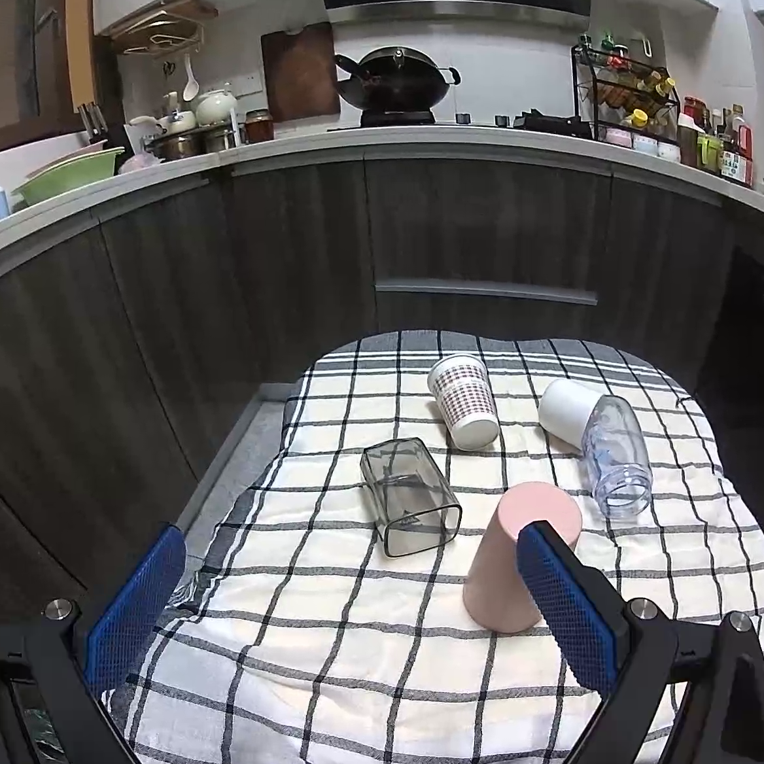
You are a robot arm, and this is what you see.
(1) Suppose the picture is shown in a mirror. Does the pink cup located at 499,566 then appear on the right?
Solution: no
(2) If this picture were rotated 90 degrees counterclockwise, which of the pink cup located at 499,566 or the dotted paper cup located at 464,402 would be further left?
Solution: the dotted paper cup
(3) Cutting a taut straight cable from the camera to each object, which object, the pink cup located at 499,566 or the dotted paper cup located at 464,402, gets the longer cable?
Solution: the dotted paper cup
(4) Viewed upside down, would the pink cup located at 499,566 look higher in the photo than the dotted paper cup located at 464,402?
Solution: yes
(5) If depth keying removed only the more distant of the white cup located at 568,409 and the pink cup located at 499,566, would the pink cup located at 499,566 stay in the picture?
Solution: yes
